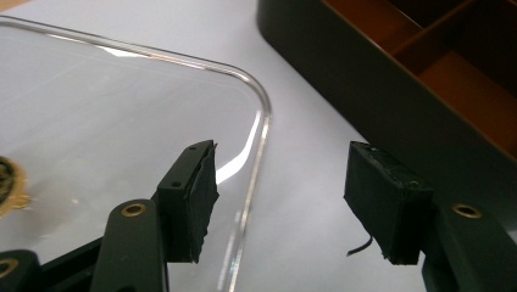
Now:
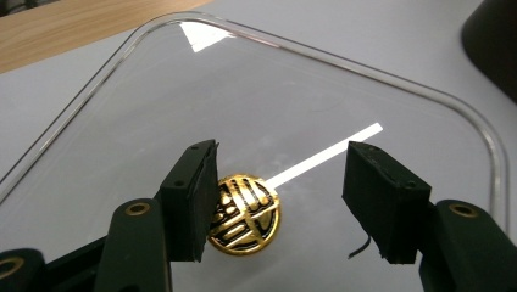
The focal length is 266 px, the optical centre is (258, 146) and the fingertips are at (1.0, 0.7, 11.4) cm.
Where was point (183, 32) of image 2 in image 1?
out of view
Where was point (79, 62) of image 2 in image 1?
out of view
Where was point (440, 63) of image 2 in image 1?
[233, 40]
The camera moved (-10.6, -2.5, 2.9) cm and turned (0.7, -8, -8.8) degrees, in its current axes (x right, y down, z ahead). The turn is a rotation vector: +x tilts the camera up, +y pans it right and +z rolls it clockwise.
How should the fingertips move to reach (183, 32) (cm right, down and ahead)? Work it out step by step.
In image 1: out of view, so can't triangulate
Estimated depth ≈ 19.5 cm
Right of the camera ≈ -5.6 cm
Down from the camera ≈ -8.5 cm
From the fingertips = (right, down, depth) - fingertips = (-5.6, -8.5, 19.5) - (1.0, 0.7, 11.4) = (-6.6, -9.2, 8.1) cm
Would the fingertips close on that exact spot? no
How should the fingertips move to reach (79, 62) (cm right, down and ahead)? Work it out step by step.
In image 1: out of view, so can't triangulate
Estimated depth ≈ 18.3 cm
Right of the camera ≈ -12.5 cm
Down from the camera ≈ -5.8 cm
From the fingertips = (right, down, depth) - fingertips = (-12.5, -5.8, 18.3) - (1.0, 0.7, 11.4) = (-13.5, -6.5, 6.9) cm
Would the fingertips close on that exact spot? no
